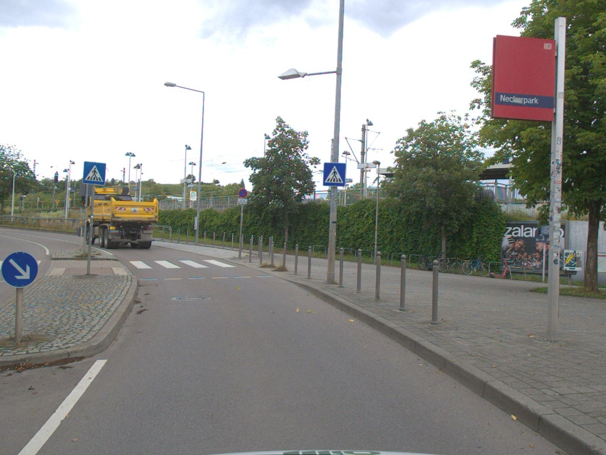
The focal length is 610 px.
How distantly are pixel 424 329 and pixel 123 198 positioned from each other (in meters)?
31.7

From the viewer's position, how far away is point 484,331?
8.42 metres

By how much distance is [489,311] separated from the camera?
10824 millimetres

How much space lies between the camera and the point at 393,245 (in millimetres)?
40855

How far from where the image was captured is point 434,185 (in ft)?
117

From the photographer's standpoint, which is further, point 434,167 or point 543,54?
point 434,167

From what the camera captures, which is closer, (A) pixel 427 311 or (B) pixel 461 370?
(B) pixel 461 370

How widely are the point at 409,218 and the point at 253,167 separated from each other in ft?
38.5

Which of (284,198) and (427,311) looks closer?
(427,311)

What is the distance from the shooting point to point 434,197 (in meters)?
34.9

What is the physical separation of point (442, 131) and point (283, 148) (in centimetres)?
1260

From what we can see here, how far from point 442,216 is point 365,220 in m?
6.91

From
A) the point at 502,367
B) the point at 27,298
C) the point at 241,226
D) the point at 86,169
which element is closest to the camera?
the point at 502,367

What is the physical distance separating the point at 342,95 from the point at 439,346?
33.0 feet

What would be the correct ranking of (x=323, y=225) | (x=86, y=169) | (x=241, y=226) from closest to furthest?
(x=86, y=169) < (x=323, y=225) < (x=241, y=226)

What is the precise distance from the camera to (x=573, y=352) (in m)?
7.00

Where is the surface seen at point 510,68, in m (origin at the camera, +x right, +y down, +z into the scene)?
(2.64, -1.93, 7.78)

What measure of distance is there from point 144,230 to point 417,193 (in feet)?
52.3

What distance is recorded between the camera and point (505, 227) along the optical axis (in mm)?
36259

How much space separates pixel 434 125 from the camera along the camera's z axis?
125ft

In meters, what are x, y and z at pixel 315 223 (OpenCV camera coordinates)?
(0.91, -0.32, 45.30)

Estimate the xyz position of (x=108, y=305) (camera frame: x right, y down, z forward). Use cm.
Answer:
(-344, 131, 1082)

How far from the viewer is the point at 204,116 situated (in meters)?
42.5
